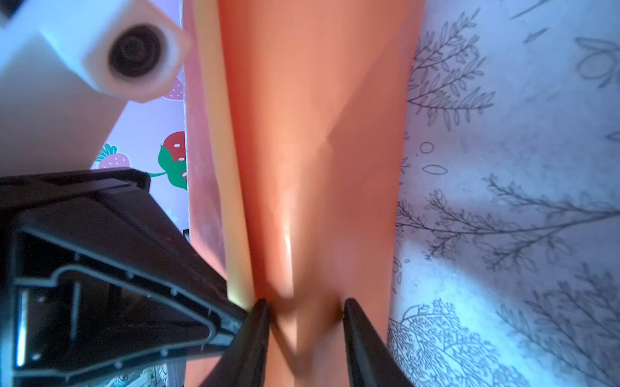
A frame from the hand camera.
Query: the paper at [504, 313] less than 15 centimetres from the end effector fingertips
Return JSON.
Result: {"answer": true}
